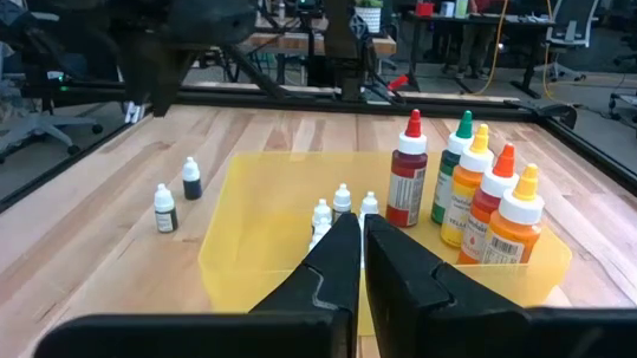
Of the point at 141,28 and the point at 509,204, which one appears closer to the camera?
the point at 509,204

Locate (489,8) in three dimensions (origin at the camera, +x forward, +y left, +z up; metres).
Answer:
(3.780, -1.739, 1.725)

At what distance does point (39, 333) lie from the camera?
0.898 ft

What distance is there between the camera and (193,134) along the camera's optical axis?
620 millimetres

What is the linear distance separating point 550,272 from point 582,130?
3836mm

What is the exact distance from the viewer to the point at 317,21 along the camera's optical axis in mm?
1781

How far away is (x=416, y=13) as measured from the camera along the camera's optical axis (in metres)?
4.090

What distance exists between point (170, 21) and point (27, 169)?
2526 millimetres

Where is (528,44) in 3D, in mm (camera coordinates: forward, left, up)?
(4269, -2414, 1544)

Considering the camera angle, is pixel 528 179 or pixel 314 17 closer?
pixel 528 179

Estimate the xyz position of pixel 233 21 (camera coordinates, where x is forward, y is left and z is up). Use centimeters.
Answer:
(29.2, 6.5, 12.0)

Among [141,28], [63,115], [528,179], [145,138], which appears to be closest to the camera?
[528,179]

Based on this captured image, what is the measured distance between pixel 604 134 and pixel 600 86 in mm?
1787

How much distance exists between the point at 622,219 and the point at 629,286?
13.4 cm

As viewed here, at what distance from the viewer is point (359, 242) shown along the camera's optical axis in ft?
0.288

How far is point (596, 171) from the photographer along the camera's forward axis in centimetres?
54.1

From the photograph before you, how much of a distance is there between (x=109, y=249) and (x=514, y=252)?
13.41 inches

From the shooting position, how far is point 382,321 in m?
0.088

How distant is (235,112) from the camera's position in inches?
28.70

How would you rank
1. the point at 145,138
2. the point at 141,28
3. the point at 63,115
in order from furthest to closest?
the point at 63,115
the point at 145,138
the point at 141,28

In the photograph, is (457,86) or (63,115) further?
(457,86)

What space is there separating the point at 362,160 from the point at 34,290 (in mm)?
303

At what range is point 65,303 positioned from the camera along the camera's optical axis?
0.299 m
